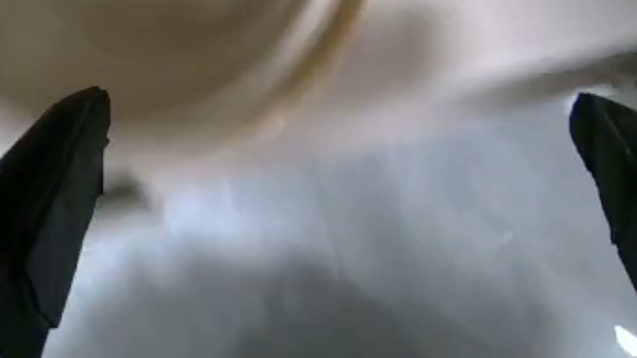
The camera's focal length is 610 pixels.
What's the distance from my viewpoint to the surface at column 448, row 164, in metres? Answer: 0.617 m, roughly.
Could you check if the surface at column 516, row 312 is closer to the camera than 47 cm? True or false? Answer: False
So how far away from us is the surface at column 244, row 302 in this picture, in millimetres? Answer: 679 mm.
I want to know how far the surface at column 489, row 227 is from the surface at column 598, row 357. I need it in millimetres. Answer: It comes to 151 mm.
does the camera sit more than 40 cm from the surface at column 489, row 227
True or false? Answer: True
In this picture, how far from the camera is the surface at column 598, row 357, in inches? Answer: I'd say 23.5 in.
